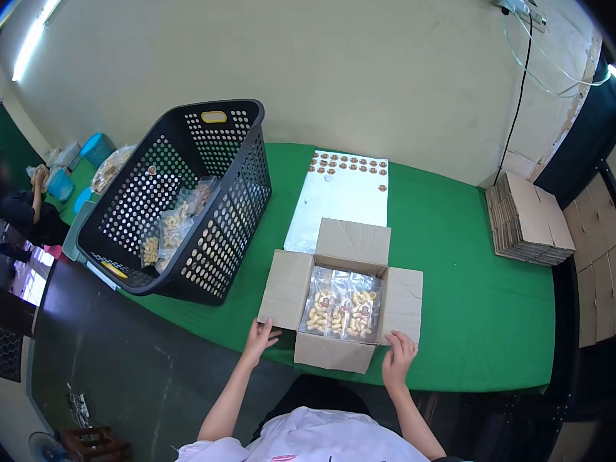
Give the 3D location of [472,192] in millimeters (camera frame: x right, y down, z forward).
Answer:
(717, -169, 839)

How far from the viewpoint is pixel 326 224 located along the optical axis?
2.067ft

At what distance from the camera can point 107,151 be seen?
3.898 ft

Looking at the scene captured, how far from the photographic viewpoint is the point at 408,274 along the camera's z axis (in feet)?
1.837

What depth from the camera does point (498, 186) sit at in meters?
0.756

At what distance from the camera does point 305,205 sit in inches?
32.22

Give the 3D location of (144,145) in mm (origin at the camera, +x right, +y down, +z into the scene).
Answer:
(-540, -288, 611)

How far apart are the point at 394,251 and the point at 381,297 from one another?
190 millimetres

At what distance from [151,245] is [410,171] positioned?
1028 mm

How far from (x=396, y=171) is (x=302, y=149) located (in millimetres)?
390

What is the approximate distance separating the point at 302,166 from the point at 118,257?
73.8 centimetres

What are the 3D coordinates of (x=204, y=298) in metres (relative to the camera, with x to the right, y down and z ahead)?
(-0.258, 0.168, 0.535)

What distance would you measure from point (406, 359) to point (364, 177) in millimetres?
645

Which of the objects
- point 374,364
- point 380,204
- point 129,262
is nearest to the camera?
point 374,364

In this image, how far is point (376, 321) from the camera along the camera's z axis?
554 millimetres

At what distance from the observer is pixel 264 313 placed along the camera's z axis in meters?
0.552

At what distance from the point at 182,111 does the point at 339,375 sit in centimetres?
93.4

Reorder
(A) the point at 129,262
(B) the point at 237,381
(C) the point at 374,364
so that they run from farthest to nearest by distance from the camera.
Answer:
1. (A) the point at 129,262
2. (C) the point at 374,364
3. (B) the point at 237,381

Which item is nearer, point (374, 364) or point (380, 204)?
point (374, 364)

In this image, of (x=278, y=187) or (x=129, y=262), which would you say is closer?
(x=129, y=262)

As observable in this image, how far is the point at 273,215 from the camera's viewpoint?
798 millimetres

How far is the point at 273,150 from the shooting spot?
0.940 m
